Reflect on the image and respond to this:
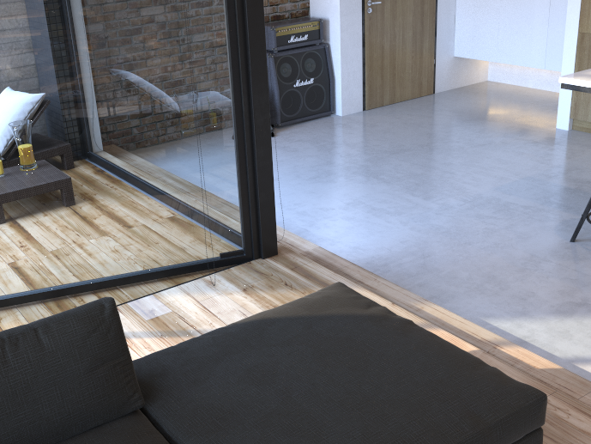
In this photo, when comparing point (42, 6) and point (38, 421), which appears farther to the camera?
point (42, 6)

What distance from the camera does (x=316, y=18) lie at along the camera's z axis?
7.35m

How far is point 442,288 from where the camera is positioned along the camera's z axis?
163 inches

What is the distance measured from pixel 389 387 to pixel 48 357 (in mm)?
1011

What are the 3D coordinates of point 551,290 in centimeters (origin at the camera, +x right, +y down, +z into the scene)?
(134, 36, 407)

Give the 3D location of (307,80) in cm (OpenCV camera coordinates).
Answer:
(11, -136, 735)

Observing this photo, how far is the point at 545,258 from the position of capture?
4426 millimetres

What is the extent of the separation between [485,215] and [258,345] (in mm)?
2884

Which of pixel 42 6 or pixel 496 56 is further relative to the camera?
pixel 496 56

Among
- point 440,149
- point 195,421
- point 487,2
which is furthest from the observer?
point 487,2

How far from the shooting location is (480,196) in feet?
17.7

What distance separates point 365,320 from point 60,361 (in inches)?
42.6

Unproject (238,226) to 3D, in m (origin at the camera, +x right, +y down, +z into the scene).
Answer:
(-0.30, 0.02, 4.04)

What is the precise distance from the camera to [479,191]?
5.47 m

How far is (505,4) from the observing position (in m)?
7.60

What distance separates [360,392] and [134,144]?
1.93m

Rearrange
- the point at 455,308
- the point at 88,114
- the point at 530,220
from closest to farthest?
the point at 88,114 < the point at 455,308 < the point at 530,220

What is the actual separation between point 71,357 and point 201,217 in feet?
6.10

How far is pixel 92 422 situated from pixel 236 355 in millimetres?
539

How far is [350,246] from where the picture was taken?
4705mm

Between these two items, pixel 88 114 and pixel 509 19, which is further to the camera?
pixel 509 19

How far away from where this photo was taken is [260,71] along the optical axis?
12.3 ft

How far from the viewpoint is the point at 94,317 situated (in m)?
2.20
